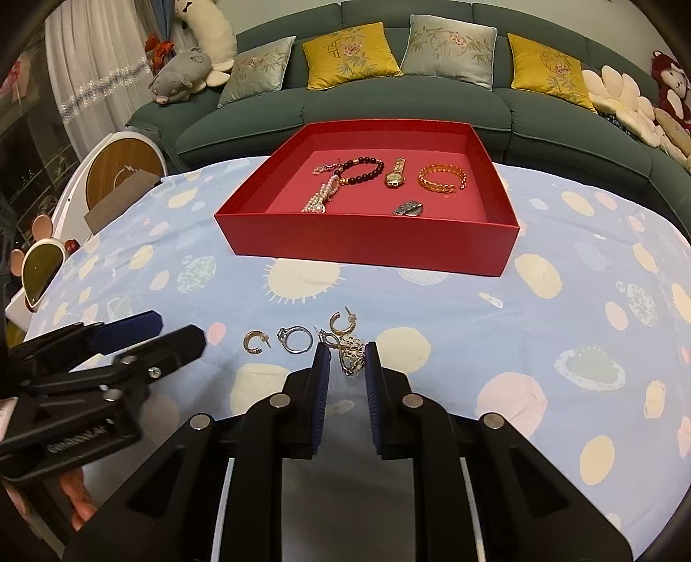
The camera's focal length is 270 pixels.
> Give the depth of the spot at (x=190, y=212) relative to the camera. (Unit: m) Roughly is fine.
Close to 0.33 meters.
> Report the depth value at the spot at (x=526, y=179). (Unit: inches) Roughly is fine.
11 inches, roughly.
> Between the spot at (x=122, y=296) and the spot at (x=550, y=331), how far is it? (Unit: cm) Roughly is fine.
~42 centimeters
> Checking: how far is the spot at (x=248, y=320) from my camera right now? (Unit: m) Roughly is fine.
It's 0.19 meters away.
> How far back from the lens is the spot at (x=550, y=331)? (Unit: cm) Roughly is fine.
Maybe 14 centimeters.
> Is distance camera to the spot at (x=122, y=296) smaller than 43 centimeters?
yes
